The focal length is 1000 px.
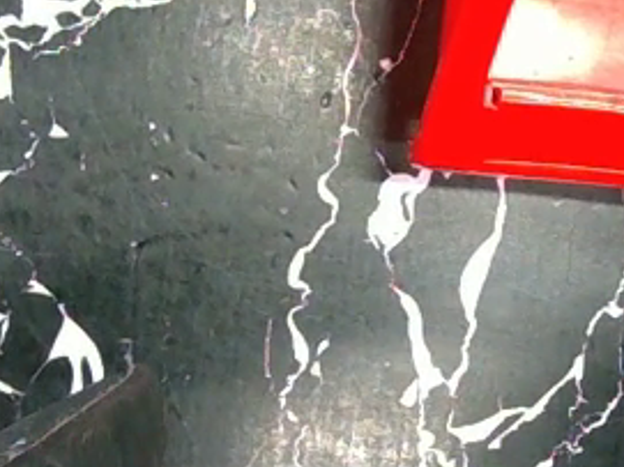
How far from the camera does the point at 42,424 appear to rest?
125mm

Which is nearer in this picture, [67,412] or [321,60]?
[67,412]

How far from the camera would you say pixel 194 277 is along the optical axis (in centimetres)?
26.0

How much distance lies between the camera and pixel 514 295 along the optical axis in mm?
268

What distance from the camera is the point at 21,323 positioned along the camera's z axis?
10.11 inches

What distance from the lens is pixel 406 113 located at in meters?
0.26

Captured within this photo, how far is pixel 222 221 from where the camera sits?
0.26m

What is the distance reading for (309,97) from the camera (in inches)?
10.24

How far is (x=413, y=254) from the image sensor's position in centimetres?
26.5

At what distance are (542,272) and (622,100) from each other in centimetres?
6.4

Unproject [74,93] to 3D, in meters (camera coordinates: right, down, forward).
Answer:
(-0.056, -0.034, 0.255)

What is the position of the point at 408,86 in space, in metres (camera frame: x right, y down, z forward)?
(0.026, -0.038, 0.262)

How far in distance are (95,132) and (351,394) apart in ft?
0.30

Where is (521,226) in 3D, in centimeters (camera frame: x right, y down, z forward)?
(5.8, -0.2, 26.7)

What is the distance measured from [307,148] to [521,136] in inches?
2.36

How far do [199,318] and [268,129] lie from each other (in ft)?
0.17

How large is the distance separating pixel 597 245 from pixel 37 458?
7.58 inches

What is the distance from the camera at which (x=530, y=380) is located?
0.27 m

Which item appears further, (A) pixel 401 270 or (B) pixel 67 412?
(A) pixel 401 270

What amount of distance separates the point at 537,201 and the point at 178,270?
0.10 metres
